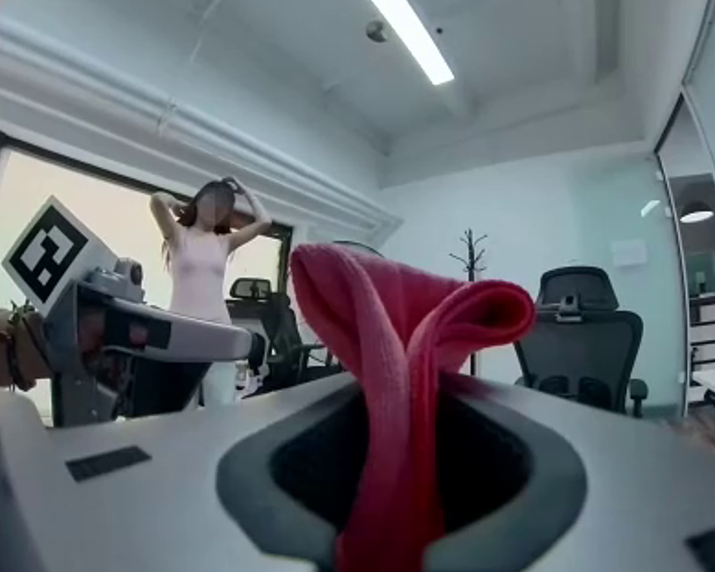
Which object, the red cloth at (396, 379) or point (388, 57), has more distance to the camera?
Point (388, 57)
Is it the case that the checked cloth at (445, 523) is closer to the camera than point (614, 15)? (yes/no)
This image doesn't seem to have a checked cloth in it.
